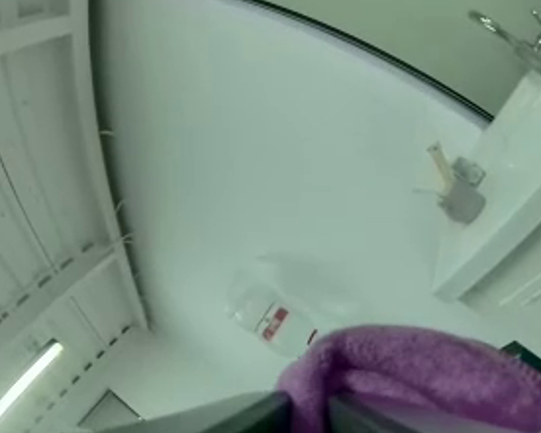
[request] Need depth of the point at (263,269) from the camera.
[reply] Approx. 1.75 meters
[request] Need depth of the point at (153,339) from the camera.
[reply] Approx. 3.69 meters
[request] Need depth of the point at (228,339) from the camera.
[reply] Approx. 2.69 meters
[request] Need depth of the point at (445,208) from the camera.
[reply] Approx. 0.64 meters
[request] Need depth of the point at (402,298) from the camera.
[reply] Approx. 1.27 meters
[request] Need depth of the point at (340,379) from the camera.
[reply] Approx. 0.10 meters
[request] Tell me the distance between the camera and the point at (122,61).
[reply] Approx. 1.52 meters
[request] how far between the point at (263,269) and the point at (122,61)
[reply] Approx. 1.44 meters
